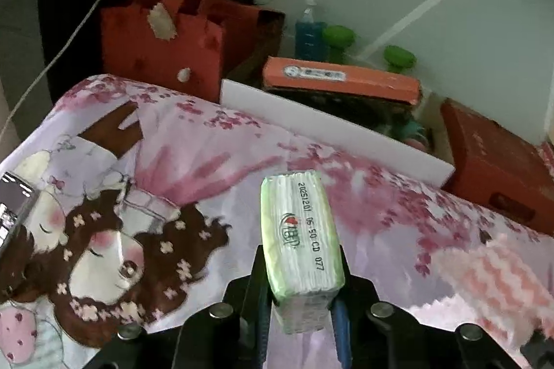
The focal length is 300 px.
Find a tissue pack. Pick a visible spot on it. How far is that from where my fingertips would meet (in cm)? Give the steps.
Where the fingertips would meet: at (295, 255), depth: about 13.1 cm
Tissue pack: at (300, 228), depth: about 9.6 cm
Forward = object depth - fingertip depth = 9.6 - 13.1 = -3.5 cm
Right of the fingertips: about 0.2 cm
Down from the fingertips: about -1.8 cm
Distance = sqrt(forward^2 + right^2 + down^2) = sqrt((-3.5)^2 + 0.2^2 + (-1.8)^2) = 3.9 cm
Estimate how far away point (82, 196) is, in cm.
27.5
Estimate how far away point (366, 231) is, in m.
0.36
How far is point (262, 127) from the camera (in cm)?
45.2
